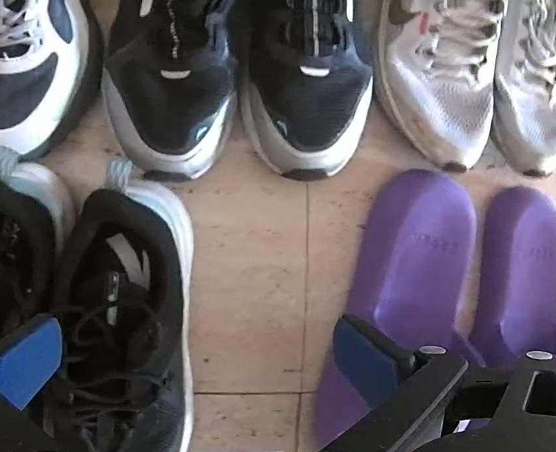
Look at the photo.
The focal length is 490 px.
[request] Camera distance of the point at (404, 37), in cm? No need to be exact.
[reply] 35 centimetres.
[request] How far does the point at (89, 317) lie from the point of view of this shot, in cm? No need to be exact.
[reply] 25 centimetres.
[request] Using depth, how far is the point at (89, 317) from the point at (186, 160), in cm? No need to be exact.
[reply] 12 centimetres.
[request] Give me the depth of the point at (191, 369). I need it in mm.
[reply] 347 millimetres.
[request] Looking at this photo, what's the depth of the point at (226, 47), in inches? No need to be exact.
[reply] 12 inches.
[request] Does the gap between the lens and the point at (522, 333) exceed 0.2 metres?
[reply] Yes.
